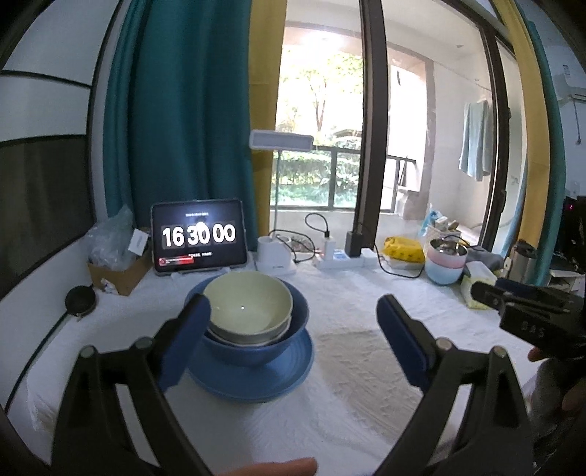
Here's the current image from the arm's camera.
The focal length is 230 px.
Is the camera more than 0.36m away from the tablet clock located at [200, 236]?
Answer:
Yes
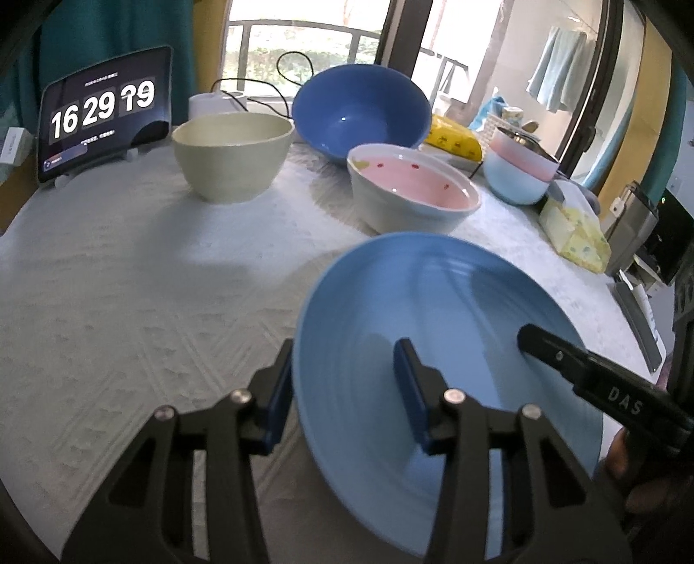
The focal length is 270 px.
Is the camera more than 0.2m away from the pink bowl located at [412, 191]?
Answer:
Yes
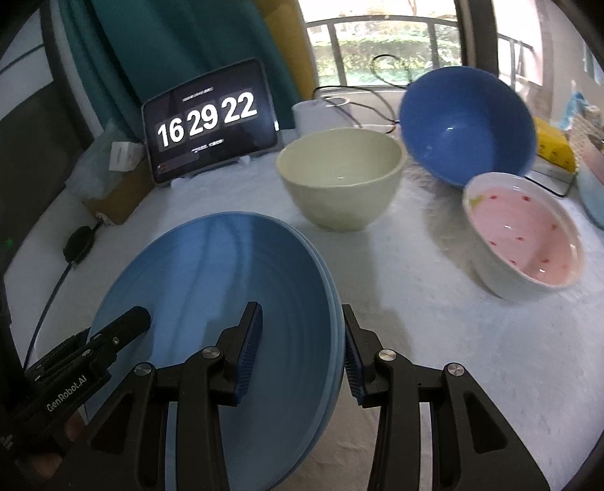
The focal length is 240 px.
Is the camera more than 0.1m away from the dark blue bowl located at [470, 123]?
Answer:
Yes
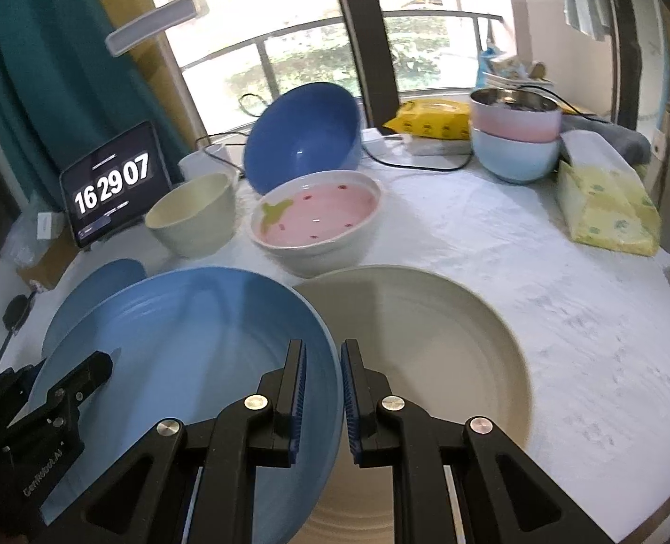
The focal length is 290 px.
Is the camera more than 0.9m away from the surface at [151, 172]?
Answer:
No
